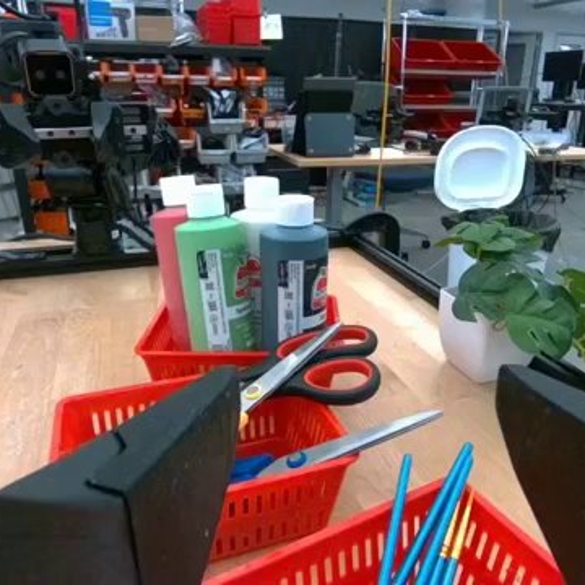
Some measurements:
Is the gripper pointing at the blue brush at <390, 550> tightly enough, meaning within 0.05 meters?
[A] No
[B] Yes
[A] No
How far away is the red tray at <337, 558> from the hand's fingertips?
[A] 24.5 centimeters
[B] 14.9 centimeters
[B] 14.9 centimeters
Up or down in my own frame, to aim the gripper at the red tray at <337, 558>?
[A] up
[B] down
[B] down
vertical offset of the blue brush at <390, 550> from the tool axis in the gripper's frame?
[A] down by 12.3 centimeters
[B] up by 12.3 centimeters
[A] down by 12.3 centimeters
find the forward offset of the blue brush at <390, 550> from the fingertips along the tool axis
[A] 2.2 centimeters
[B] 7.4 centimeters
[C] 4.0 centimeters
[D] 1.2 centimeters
[B] 7.4 centimeters
